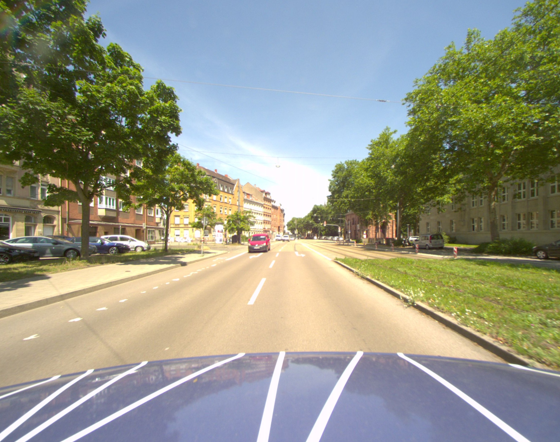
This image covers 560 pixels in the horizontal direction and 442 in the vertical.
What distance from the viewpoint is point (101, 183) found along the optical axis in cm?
1204

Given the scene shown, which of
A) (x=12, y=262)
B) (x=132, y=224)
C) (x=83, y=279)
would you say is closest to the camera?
(x=83, y=279)

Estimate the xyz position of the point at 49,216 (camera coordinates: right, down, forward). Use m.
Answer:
(-24.91, -0.38, 25.29)

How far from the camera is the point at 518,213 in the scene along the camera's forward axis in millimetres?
26616

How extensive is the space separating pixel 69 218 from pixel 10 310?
28864 millimetres

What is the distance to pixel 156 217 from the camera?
1798 inches

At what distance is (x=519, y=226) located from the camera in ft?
86.5

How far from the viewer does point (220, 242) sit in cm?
4170

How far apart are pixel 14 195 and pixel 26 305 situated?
25885 millimetres

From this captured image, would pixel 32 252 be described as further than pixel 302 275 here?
Yes

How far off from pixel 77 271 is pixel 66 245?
6.22 metres

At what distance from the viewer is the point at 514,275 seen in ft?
23.8

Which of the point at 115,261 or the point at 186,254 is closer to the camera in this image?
the point at 115,261

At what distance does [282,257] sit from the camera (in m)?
16.5

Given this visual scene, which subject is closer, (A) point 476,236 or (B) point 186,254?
(B) point 186,254

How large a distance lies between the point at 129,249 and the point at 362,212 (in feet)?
144

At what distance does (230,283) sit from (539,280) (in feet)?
30.6

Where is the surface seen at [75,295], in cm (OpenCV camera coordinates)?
(-574, 209, 638)

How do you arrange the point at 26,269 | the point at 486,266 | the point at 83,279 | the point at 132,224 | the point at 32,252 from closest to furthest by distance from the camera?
the point at 83,279 → the point at 486,266 → the point at 26,269 → the point at 32,252 → the point at 132,224

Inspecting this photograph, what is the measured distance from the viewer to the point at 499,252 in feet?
56.9

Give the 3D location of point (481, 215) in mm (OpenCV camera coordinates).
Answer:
(28082, -703, 31768)

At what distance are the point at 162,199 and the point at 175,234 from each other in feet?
161

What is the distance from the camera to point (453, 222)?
121 ft
